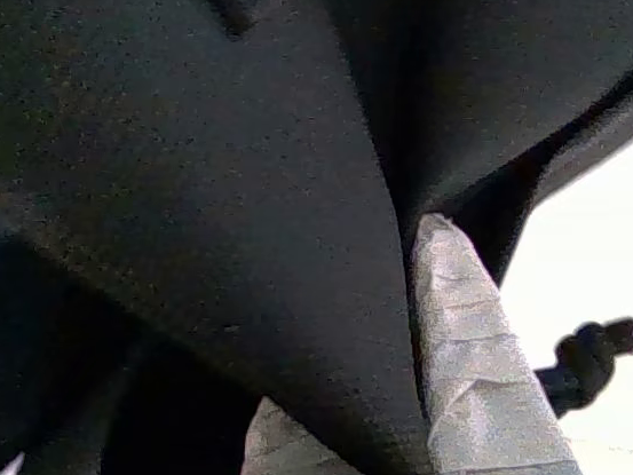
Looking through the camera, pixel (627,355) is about 31 centimetres away.
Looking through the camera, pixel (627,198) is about 31 centimetres away.
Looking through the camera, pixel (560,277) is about 30 centimetres away.
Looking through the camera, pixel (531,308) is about 30 centimetres away.
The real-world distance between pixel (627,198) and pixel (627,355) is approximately 7 centimetres.
